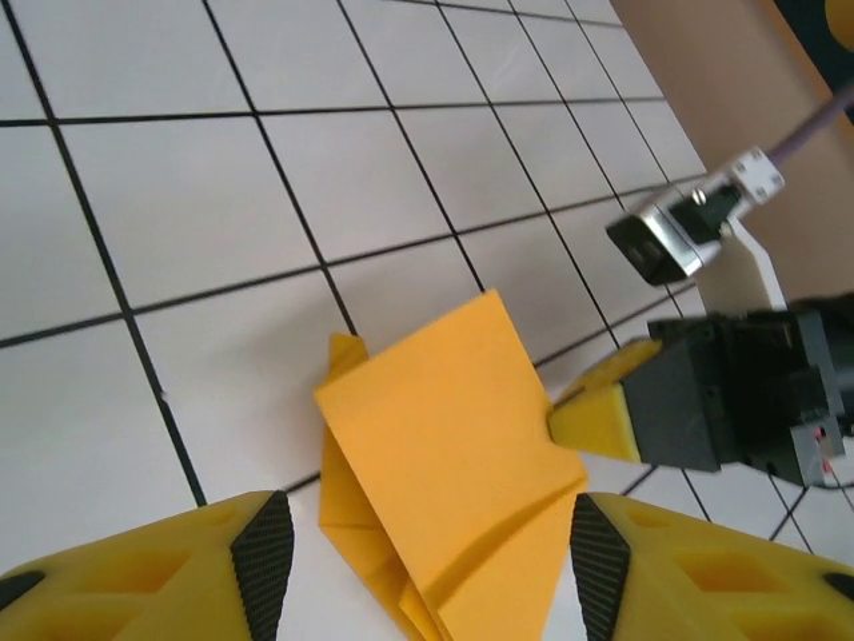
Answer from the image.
Operator: Robot, is the paper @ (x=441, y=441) under 24 centimeters from your finger tips?
Robot: yep
